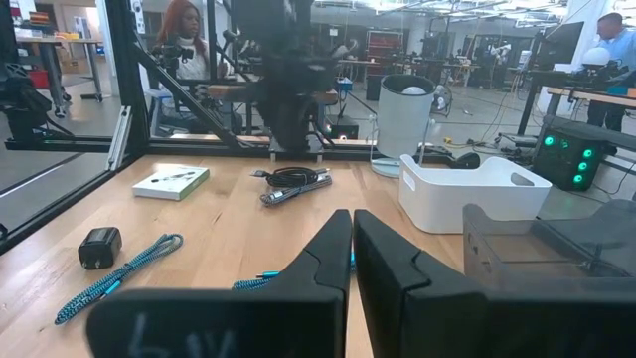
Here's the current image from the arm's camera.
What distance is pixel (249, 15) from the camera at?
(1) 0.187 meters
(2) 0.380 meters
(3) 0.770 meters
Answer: (2) 0.380 meters
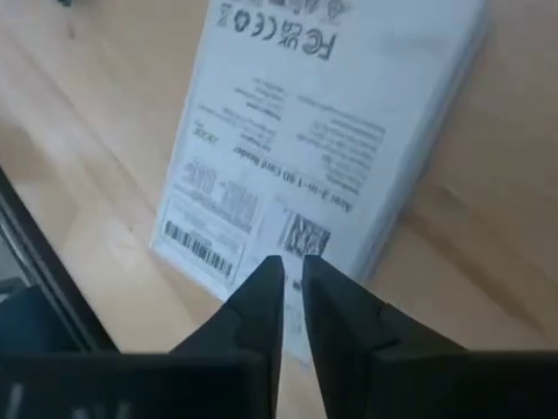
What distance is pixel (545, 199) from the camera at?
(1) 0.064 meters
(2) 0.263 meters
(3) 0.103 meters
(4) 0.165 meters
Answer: (3) 0.103 meters
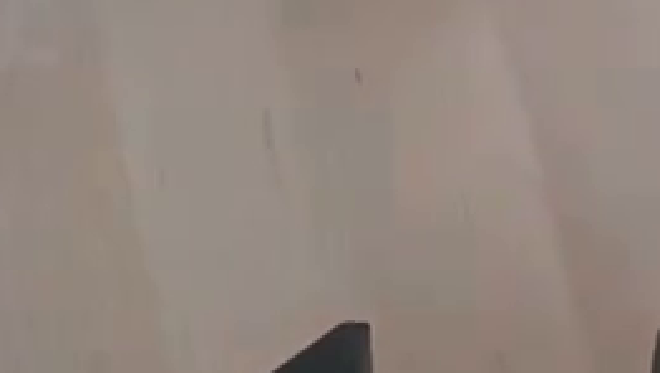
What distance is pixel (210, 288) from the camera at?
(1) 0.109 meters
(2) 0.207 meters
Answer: (2) 0.207 meters
